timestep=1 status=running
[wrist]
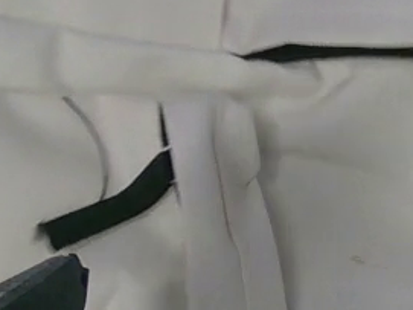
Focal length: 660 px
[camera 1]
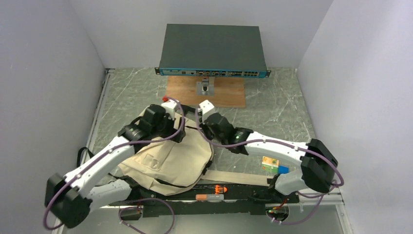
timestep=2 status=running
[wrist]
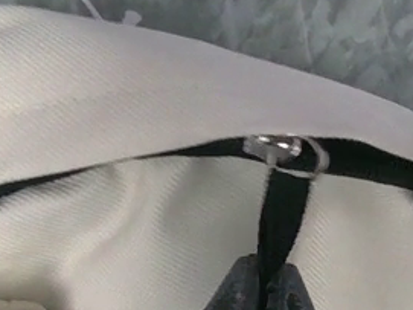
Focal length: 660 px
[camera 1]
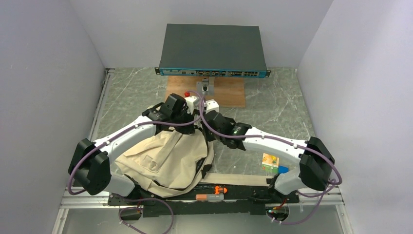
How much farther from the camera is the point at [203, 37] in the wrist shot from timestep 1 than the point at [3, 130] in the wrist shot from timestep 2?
9.0 centimeters
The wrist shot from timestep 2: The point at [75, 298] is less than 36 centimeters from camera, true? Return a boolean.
true
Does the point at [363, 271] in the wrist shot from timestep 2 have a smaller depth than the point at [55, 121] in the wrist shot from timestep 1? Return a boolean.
true
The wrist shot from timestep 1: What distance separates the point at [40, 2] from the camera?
24.7 centimeters
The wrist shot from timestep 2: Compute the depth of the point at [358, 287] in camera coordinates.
18.1 centimeters
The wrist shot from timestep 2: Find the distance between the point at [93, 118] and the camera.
15.6 centimeters
